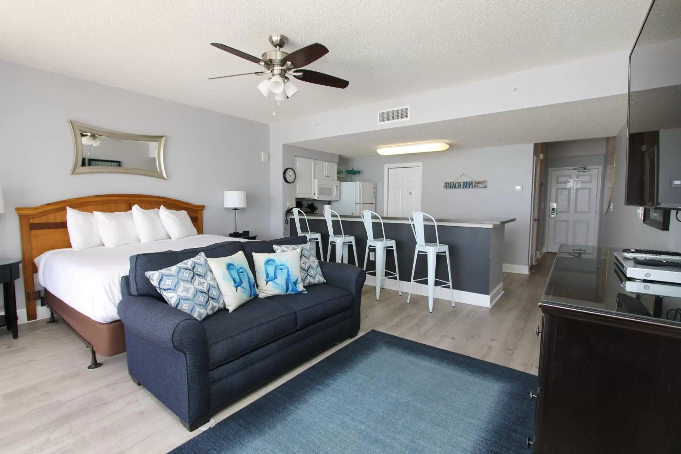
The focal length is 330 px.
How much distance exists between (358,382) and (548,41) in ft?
9.71

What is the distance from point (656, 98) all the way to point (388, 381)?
80.7 inches

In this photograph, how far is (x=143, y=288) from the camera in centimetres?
209

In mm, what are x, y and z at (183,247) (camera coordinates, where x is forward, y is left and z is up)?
(3400, 1610, -206)

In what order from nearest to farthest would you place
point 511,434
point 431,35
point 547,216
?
point 511,434
point 431,35
point 547,216

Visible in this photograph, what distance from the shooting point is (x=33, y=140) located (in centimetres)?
329

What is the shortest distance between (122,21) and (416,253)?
3394 mm

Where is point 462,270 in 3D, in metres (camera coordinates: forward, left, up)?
(4.04, -1.49, -0.53)

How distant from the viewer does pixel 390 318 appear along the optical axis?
11.3 ft

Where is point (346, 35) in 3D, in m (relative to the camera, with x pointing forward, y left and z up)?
(2.58, -0.05, 1.48)

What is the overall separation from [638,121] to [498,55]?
5.36 feet

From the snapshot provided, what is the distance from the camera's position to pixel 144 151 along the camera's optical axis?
411cm

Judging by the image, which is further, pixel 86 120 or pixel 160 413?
pixel 86 120

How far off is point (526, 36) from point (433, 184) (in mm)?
3898

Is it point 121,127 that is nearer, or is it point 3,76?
point 3,76

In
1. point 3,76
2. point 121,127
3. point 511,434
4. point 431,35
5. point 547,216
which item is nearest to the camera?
point 511,434

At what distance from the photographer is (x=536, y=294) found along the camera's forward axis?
4.40 metres

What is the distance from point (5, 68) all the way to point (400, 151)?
4756 mm

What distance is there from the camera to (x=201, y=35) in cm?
259

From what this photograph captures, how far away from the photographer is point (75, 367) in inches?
95.7

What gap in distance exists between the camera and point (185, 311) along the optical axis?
1.94m

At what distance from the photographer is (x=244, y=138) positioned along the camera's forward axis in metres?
5.23
